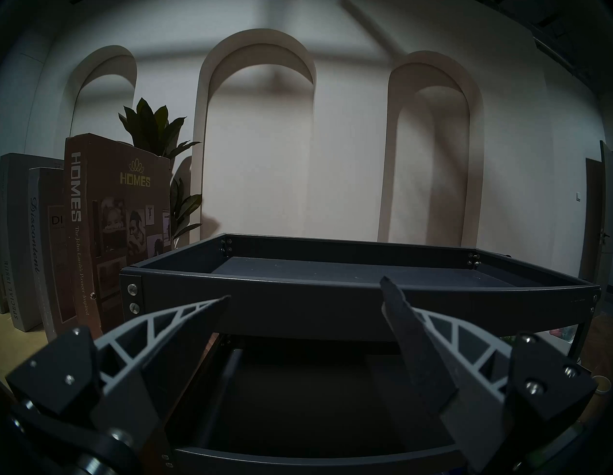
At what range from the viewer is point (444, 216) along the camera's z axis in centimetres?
182.6

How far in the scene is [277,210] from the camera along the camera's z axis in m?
1.76

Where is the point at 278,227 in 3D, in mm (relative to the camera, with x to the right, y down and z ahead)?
(-210, -70, 1776)

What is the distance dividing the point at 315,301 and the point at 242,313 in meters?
0.07

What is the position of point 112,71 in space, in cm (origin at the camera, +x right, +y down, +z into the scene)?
(-162.0, -139.7, 154.5)

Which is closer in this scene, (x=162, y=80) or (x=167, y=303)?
(x=167, y=303)

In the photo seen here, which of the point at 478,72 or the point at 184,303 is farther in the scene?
the point at 478,72

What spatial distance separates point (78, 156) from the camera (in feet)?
0.66

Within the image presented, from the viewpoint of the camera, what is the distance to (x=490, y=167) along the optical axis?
1601 mm

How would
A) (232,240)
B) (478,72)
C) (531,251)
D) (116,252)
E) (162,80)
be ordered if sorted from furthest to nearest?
(531,251) > (478,72) > (162,80) > (232,240) > (116,252)

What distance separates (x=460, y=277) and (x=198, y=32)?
6.881 ft

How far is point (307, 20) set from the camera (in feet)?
4.69

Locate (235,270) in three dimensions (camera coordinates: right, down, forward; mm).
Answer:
(-140, 66, 464)

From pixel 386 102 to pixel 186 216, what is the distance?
1540 mm

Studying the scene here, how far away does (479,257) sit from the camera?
56.3 cm

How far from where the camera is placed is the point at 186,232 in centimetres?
156.1

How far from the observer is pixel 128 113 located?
1119 millimetres

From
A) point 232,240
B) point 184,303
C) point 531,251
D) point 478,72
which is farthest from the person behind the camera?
point 531,251

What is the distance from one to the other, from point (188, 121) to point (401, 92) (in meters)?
1.58

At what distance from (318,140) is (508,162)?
4.895 feet

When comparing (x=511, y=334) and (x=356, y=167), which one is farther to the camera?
(x=356, y=167)

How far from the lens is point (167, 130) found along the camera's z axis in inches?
49.85

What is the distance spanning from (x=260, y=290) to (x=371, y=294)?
102mm
